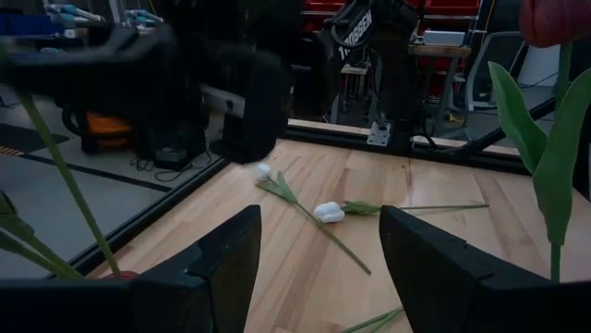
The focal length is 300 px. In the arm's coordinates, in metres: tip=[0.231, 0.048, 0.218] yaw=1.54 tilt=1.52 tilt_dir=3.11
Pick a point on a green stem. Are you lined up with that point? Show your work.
Green stem: pixel (555, 257)
Spot straight below the gripper: below the picture
Offset right in the picture ≈ 0.149 m
Offset up in the picture ≈ 0.053 m
Picture right, in the arm's axes = (cos(yaw), sin(yaw)) = (cos(1.54), sin(1.54)) = (0.031, 1.000)
Picture up, in the arm's axes = (-sin(yaw), cos(yaw)) = (-1.000, 0.031)
Move = offset right × picture right + offset up × picture up = 0.149 × (0.031, 1.000) + 0.053 × (-1.000, 0.031) = (-0.048, 0.151) m
New position = tip + move = (0.231, 0.048) + (-0.048, 0.151) = (0.183, 0.199) m
Distance to move = √((-0.048)² + 0.151²) = 0.158 m
Lined up (within 0.02 m)? 0.158 ≥ 0.02, so no
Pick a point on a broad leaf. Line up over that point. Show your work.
Broad leaf: pixel (520, 128)
Spot straight below the gripper: below the picture
Offset right in the picture ≈ 0.120 m
Offset up in the picture ≈ 0.077 m
Picture right, in the arm's axes = (cos(yaw), sin(yaw)) = (cos(1.54), sin(1.54)) = (0.031, 1.000)
Picture up, in the arm's axes = (-sin(yaw), cos(yaw)) = (-1.000, 0.031)
Move = offset right × picture right + offset up × picture up = 0.120 × (0.031, 1.000) + 0.077 × (-1.000, 0.031) = (-0.073, 0.122) m
New position = tip + move = (0.231, 0.048) + (-0.073, 0.122) = (0.158, 0.170) m
Distance to move = √((-0.073)² + 0.122²) = 0.142 m
Lined up before moving (within 0.02 m)? 0.142 ≥ 0.02, so no
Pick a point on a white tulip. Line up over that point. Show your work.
White tulip: pixel (329, 213)
Spot straight below the gripper: below the picture
Offset right in the picture ≈ 0.052 m
Offset up in the picture ≈ 0.338 m
Picture right, in the arm's axes = (cos(yaw), sin(yaw)) = (cos(1.54), sin(1.54)) = (0.031, 1.000)
Picture up, in the arm's axes = (-sin(yaw), cos(yaw)) = (-1.000, 0.031)
Move = offset right × picture right + offset up × picture up = 0.052 × (0.031, 1.000) + 0.338 × (-1.000, 0.031) = (-0.336, 0.062) m
New position = tip + move = (0.231, 0.048) + (-0.336, 0.062) = (-0.105, 0.110) m
Distance to move = √((-0.336)² + 0.062²) = 0.342 m
Lined up before moving (within 0.02 m)? 0.342 ≥ 0.02, so no
